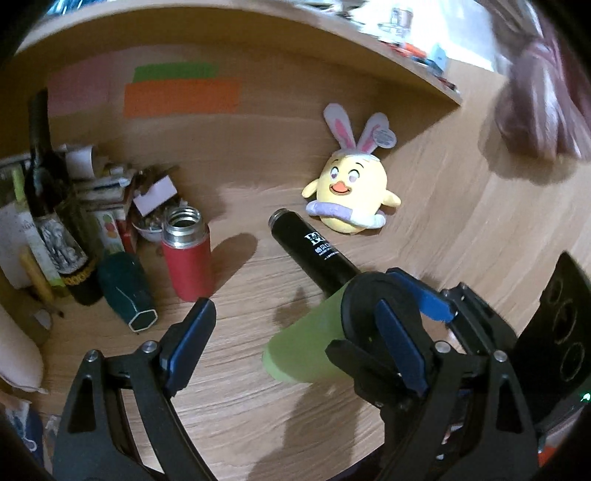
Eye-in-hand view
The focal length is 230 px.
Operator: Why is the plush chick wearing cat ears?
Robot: The plush chick is wearing long bunny ears, not cat ears.
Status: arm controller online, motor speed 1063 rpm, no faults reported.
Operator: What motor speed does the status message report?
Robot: 1063 rpm
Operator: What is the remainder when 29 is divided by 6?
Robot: The remainder is 5, because 6 times 4 is 24 and 29 minus 24 is 5.
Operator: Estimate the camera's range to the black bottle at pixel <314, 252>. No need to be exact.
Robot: 345 mm
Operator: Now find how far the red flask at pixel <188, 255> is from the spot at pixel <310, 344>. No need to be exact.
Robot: 163 mm
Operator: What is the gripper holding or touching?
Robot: A light green cylindrical object
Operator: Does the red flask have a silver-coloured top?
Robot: Yes, it does.
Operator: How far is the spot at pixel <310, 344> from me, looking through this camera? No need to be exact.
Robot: 146 mm
